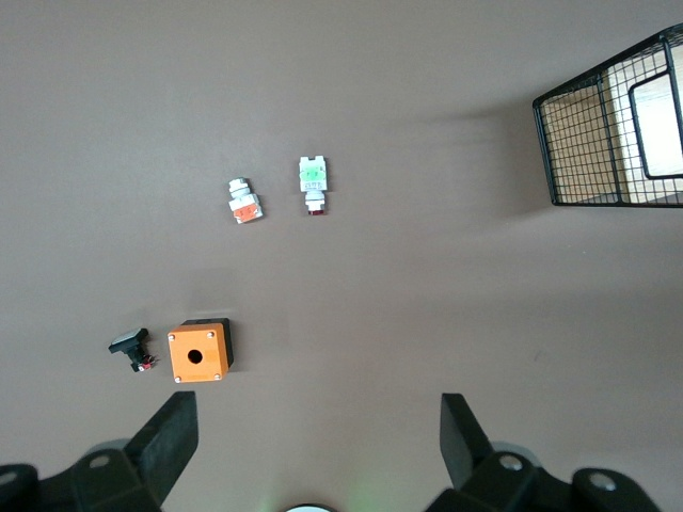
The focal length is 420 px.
Measured from the camera, the spot at pixel (629, 428) is sixty-seven centimetres away.
Measured in 3D, the distance from the spot at pixel (108, 89) to the spot at pixel (225, 160) is twenty centimetres.
The estimated depth of the spot at pixel (470, 157) from the camera is sixty-one centimetres.
distance from the spot at pixel (618, 336) to the spot at pixel (242, 36) is roughly seventy-three centimetres
The spot at pixel (618, 336) lies at roughly sixty-five centimetres from the camera.
From the lens, the spot at pixel (242, 36) is about fifty-nine centimetres away.
